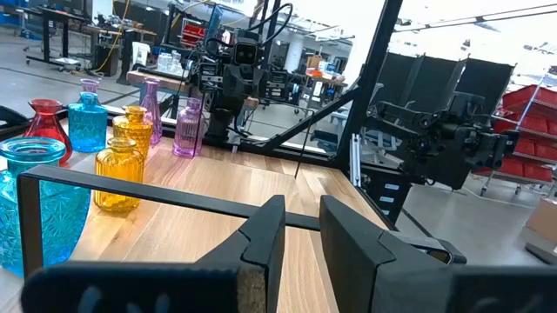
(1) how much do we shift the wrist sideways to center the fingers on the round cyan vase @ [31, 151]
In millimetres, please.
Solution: 237 to the left
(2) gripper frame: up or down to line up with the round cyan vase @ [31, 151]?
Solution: down
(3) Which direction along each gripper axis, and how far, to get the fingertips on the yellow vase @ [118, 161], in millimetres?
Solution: 227 to the left / 75 down / 253 forward
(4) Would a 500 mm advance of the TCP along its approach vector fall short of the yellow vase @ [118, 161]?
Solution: No
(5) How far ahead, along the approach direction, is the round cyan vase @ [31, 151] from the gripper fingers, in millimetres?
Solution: 143
